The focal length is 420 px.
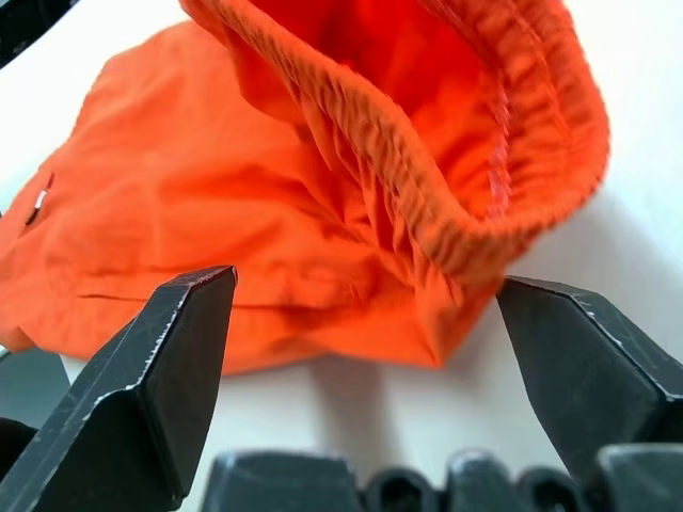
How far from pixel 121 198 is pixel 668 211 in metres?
0.197

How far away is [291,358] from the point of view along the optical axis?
128mm

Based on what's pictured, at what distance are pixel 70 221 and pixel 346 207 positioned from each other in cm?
14.1

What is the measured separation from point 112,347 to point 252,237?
0.076m

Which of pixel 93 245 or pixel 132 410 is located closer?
pixel 132 410

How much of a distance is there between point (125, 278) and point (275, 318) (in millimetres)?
83

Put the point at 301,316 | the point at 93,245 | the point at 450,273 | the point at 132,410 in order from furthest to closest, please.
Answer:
the point at 93,245 > the point at 301,316 > the point at 450,273 > the point at 132,410

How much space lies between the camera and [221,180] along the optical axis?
0.161 metres

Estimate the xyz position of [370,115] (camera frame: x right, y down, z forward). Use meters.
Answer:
(0.006, -0.026, 0.080)

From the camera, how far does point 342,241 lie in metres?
0.123

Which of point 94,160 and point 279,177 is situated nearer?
point 279,177

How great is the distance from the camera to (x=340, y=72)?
81 millimetres

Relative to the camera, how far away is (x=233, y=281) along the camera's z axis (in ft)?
0.327

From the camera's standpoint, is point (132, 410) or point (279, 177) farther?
point (279, 177)

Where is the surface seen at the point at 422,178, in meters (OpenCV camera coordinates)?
(0.015, -0.014, 0.075)

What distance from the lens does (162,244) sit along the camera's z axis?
160mm

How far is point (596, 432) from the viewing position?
0.070 m

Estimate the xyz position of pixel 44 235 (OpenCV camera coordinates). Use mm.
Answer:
(-142, -10, 203)

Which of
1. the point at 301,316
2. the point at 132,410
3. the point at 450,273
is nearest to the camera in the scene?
the point at 132,410

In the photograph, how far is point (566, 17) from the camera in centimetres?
8.1

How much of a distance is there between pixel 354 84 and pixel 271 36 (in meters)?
0.022

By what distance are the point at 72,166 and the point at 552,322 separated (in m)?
0.243

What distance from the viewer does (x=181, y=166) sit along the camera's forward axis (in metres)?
0.186
